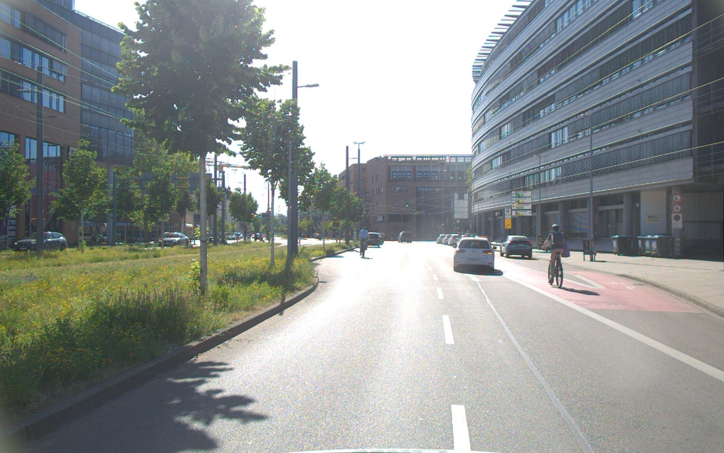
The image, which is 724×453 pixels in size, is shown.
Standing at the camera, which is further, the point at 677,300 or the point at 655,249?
the point at 655,249

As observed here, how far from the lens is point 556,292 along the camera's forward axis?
16353 mm

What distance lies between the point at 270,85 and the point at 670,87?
34.0 meters

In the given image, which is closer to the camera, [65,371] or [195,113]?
[65,371]

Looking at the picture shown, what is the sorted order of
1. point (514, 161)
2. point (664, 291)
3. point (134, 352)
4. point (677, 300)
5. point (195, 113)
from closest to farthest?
point (134, 352) → point (195, 113) → point (677, 300) → point (664, 291) → point (514, 161)

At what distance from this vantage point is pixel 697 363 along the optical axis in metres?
7.44

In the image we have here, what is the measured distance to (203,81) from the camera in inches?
407

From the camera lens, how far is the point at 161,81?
34.1ft

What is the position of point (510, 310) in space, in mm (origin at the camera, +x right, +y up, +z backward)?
(2879, -1682, -12299)

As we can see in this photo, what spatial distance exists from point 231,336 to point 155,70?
5.35m

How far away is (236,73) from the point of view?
34.1 feet

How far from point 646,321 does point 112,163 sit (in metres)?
78.0

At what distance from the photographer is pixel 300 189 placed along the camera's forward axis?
34.3 m

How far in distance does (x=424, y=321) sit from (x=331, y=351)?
3.27 metres

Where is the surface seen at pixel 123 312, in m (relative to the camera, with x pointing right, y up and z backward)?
(-2.99, -1.05, -7.47)

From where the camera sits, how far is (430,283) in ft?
60.7

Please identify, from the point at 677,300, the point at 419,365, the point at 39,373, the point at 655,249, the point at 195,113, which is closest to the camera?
the point at 39,373

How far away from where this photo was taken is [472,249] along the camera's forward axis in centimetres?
2546

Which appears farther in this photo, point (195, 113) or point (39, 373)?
point (195, 113)

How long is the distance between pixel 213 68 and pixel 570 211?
4900 cm

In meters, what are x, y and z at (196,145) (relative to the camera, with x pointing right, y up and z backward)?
(-3.02, 1.31, -10.76)

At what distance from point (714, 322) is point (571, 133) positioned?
4381 cm

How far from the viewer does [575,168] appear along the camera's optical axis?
51.8 metres
